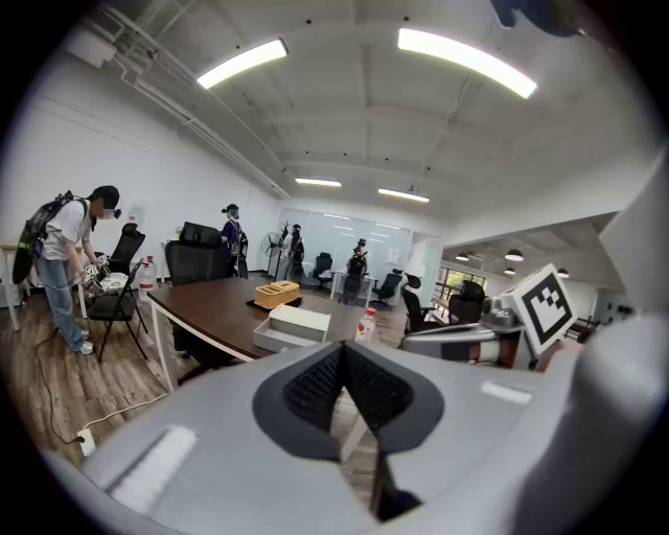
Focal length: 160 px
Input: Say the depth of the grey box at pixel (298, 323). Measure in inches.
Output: 23.2 in
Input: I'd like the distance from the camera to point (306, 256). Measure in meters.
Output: 4.573 m
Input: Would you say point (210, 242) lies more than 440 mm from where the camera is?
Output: Yes
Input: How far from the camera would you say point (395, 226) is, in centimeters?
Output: 418.9 cm
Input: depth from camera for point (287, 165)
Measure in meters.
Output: 4.098 m
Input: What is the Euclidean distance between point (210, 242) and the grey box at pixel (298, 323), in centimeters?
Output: 103.8 cm
